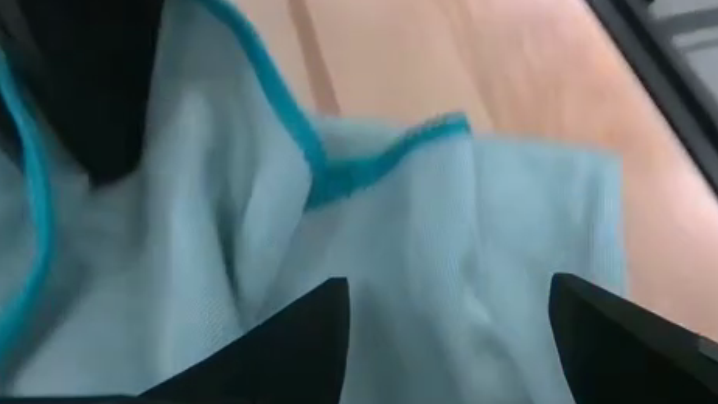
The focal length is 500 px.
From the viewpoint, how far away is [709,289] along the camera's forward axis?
0.421 ft

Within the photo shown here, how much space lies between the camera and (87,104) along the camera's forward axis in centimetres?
11.7

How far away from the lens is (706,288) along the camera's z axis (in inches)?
5.06

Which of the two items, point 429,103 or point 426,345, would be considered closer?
point 426,345

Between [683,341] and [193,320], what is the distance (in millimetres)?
98

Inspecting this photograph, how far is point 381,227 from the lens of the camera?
135mm

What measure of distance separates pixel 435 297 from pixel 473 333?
1.2cm

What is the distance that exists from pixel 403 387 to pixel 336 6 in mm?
133

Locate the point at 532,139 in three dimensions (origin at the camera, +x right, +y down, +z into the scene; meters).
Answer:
(0.054, -0.020, 0.153)

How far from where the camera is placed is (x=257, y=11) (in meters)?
0.183

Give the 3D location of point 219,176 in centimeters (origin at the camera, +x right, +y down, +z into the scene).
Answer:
(-3.6, -0.7, 13.5)

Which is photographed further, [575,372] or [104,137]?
[104,137]

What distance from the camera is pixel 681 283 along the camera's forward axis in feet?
0.424

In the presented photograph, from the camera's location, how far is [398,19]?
0.180 metres

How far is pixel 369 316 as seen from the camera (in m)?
0.125

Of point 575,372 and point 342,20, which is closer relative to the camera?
point 575,372

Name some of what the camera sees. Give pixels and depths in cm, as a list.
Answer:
- light grey towel (412, 254): 12.9 cm

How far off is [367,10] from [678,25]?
1496 mm
